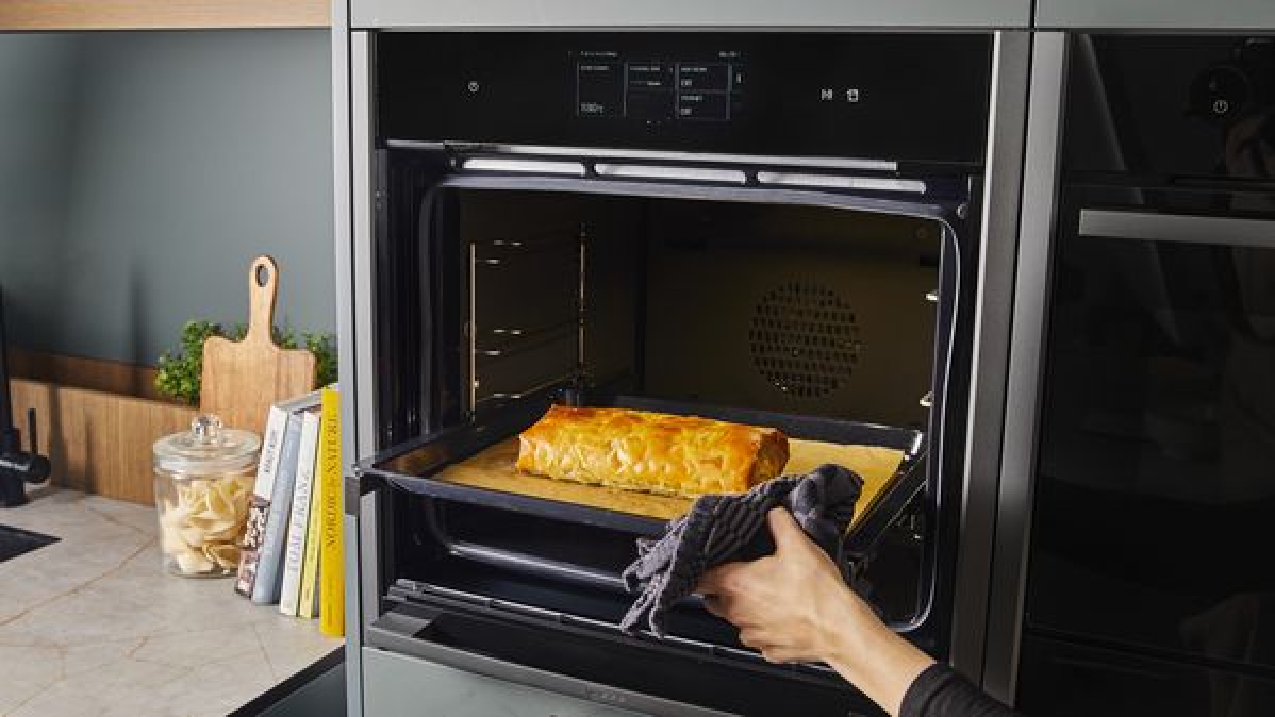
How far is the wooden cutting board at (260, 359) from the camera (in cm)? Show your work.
Endpoints: (260, 255), (259, 434)
Physical size ≈ 27.7 cm
Apparent size = √((260 - 259)² + (434 - 255)²) = 179 px
Focal length ≈ 1310 px
Depth = focal length × physical size / apparent size = 1310 × 27.7 / 179 = 202.7 cm
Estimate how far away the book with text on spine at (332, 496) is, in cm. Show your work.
Endpoints: (330, 386), (330, 638)
Physical size ≈ 32.6 cm
Apparent size = 638 - 386 = 252 px
Depth = focal length × physical size / apparent size = 1310 × 32.6 / 252 = 169.5 cm
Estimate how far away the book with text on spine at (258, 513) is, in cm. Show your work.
Endpoints: (280, 407), (242, 596)
Physical size ≈ 26.5 cm
Apparent size = √((280 - 242)² + (596 - 407)²) = 193 px
Depth = focal length × physical size / apparent size = 1310 × 26.5 / 193 = 179.9 cm
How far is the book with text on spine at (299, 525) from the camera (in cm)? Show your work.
Endpoints: (311, 411), (287, 615)
Physical size ≈ 27.4 cm
Apparent size = √((311 - 287)² + (615 - 411)²) = 205 px
Depth = focal length × physical size / apparent size = 1310 × 27.4 / 205 = 175.1 cm
